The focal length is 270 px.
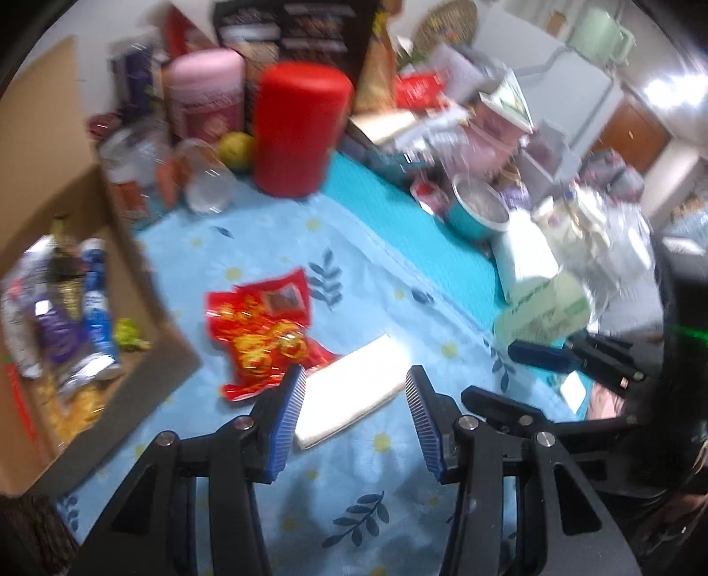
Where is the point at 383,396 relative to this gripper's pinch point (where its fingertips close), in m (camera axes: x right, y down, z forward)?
(0.022, 0.036, 0.059)

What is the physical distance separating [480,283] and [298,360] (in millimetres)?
237

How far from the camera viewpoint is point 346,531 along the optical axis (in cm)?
15.9

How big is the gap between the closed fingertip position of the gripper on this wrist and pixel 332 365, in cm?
6.2

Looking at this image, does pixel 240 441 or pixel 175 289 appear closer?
pixel 240 441

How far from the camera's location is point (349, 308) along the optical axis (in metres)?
0.256

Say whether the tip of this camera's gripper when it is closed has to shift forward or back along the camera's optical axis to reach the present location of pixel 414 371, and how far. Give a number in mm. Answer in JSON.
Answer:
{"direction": "back", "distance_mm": 18}

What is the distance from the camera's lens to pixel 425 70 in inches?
14.91

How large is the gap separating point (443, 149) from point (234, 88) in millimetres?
282

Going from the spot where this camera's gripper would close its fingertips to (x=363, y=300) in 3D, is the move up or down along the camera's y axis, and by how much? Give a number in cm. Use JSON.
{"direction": "up", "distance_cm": 3.4}

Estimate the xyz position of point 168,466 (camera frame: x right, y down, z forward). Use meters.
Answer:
(-0.048, 0.044, 0.049)

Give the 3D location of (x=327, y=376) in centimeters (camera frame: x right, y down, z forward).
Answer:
(-1.8, 5.3, 18.2)

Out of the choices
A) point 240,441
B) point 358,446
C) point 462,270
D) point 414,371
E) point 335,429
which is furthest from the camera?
point 462,270

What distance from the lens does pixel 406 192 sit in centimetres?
36.3

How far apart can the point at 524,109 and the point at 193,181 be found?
2.255 ft

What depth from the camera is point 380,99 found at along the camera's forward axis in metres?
0.325

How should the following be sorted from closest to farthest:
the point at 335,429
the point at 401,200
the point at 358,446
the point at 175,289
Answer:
the point at 335,429, the point at 358,446, the point at 175,289, the point at 401,200

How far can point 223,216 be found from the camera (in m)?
0.277

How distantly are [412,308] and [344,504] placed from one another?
7.60 inches

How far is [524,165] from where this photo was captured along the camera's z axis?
394mm

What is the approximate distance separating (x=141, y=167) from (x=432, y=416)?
31.2 centimetres

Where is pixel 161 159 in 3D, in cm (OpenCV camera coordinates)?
(-20.3, -14.8, 20.6)

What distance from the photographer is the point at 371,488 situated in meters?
0.182

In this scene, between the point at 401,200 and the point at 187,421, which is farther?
the point at 401,200

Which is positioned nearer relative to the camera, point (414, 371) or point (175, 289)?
point (414, 371)

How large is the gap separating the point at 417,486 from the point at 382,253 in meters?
0.235

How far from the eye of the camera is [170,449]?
0.182 ft
